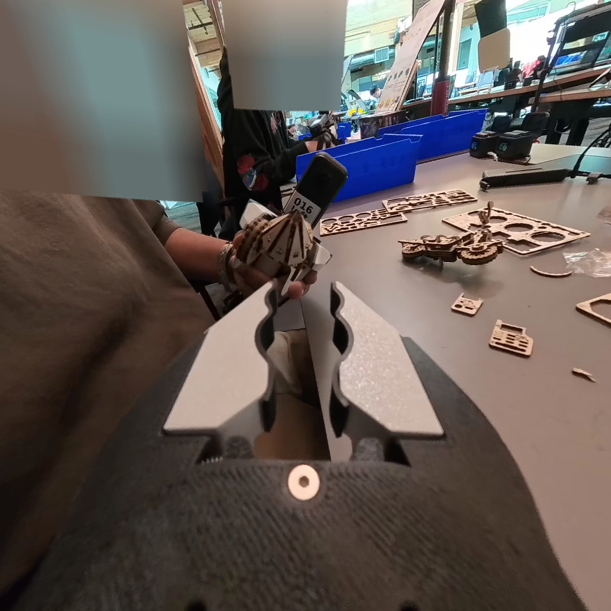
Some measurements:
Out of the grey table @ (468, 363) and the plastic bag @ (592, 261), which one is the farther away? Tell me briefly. Probably the plastic bag.
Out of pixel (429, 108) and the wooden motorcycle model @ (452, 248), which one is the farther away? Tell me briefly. Probably pixel (429, 108).
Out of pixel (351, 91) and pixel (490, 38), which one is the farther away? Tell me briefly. Probably pixel (351, 91).
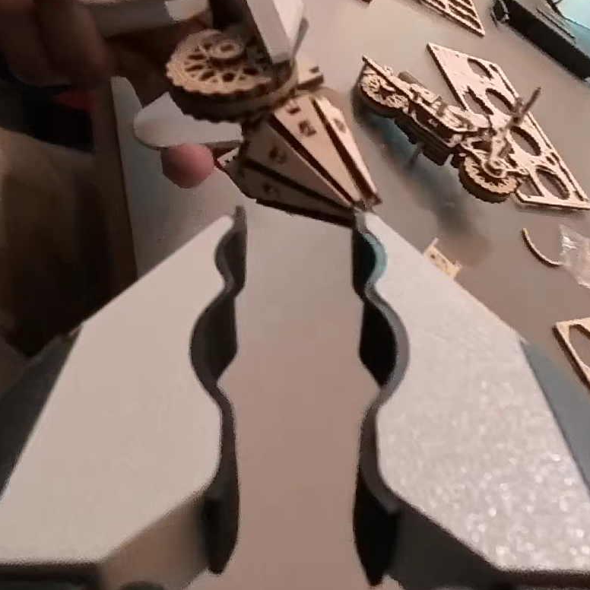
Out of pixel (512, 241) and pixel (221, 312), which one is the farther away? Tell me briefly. Probably pixel (512, 241).
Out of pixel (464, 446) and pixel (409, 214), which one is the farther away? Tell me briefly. Probably pixel (409, 214).
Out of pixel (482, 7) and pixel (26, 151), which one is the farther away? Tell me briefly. Probably pixel (482, 7).
